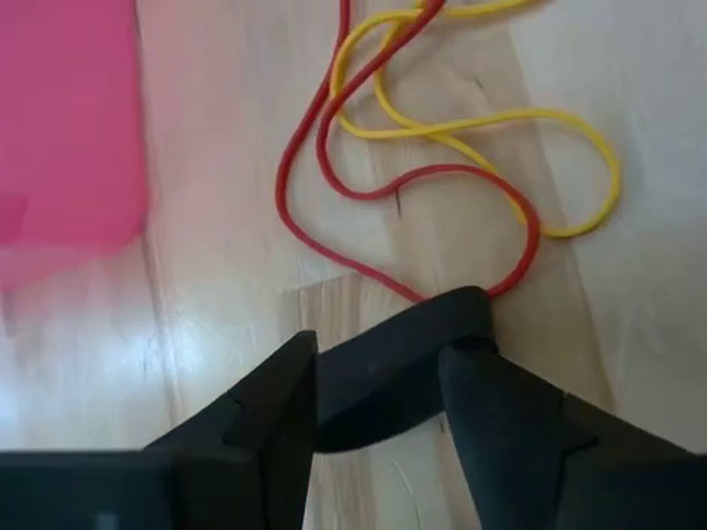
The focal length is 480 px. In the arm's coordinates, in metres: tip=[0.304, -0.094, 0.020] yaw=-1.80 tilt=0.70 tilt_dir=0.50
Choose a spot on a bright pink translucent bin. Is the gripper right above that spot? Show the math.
Bright pink translucent bin: at (3, 181)
Going straight down, the gripper lands at: (383, 352)
Offset right in the picture ≈ -0.100 m
Offset up in the picture ≈ 0.047 m
Picture right, in the arm's axes = (cos(yaw), sin(yaw)) = (cos(-1.80), sin(-1.80)) = (-0.227, -0.974)
Picture up, in the arm's axes = (-sin(yaw), cos(yaw)) = (0.974, -0.227)
Move = offset right * picture right + offset up * picture up = -0.100 * (-0.227, -0.974) + 0.047 * (0.974, -0.227) = (0.068, 0.087) m
Target = tip + move = (0.304, -0.094) + (0.068, 0.087) = (0.372, -0.007) m
Length of the move = sqrt(0.068^2 + 0.087^2) = 0.110 m
Lined up (within 0.02 m)? 0.110 >= 0.02, so no
